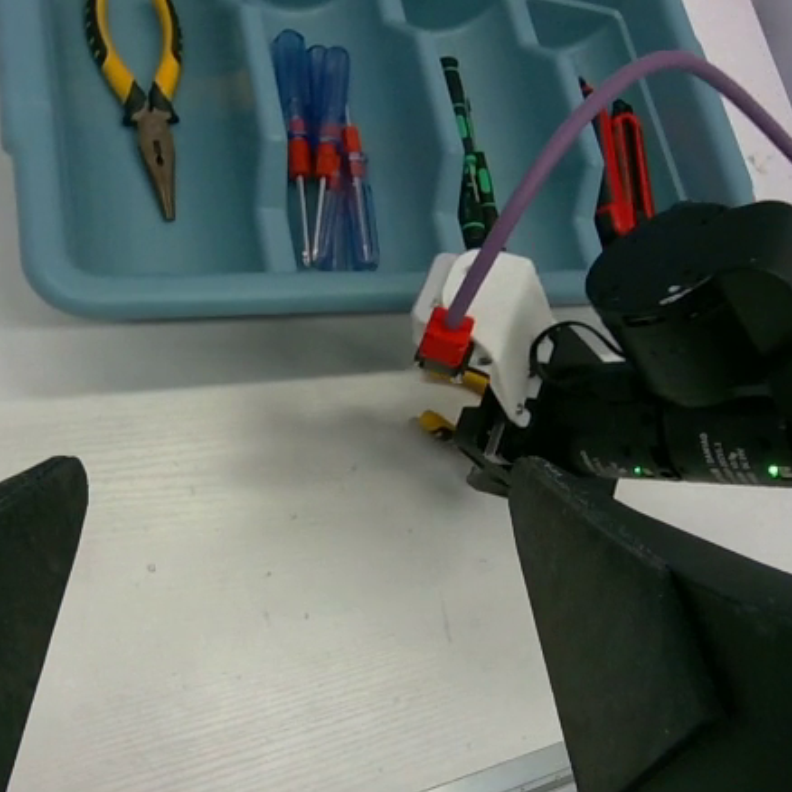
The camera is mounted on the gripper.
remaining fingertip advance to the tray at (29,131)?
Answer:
about 0.207 metres
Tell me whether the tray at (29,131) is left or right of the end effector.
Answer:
left
